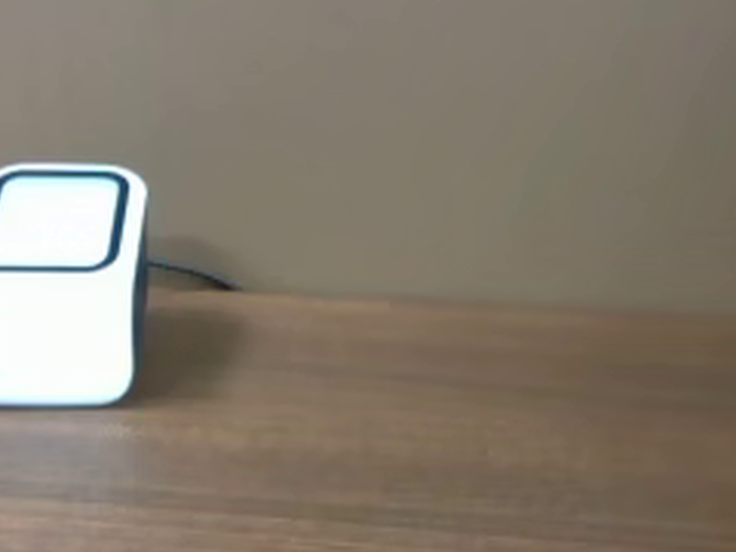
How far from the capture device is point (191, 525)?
1.332 feet

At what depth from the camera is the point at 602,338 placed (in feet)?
1.93

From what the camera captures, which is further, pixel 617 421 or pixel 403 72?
pixel 403 72

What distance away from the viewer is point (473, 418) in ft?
1.63

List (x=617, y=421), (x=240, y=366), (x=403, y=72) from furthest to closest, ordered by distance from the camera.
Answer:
(x=403, y=72) > (x=240, y=366) > (x=617, y=421)

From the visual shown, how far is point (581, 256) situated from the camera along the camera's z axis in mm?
622

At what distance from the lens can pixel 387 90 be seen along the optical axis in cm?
58.9

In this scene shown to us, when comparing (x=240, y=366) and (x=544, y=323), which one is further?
(x=544, y=323)

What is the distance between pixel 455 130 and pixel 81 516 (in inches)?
12.36

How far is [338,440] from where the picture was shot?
473 millimetres

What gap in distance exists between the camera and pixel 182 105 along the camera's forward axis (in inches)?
23.54

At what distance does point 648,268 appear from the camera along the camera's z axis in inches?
24.50

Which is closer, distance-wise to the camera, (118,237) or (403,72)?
(118,237)

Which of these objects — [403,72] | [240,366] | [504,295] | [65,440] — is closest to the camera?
[65,440]

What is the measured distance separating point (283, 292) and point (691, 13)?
0.29 m

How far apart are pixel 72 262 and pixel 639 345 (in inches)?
12.61

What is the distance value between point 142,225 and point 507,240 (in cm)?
22.6

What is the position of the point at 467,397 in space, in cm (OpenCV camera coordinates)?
(5.2, 6.4, 51.7)

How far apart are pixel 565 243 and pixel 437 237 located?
0.261 ft

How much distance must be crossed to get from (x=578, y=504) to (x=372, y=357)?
163 mm

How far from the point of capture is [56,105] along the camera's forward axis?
60.1 cm

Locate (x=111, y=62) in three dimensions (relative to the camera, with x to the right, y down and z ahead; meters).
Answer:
(-0.147, -0.121, 0.591)

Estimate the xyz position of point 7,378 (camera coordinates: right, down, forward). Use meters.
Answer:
(-0.175, 0.051, 0.482)
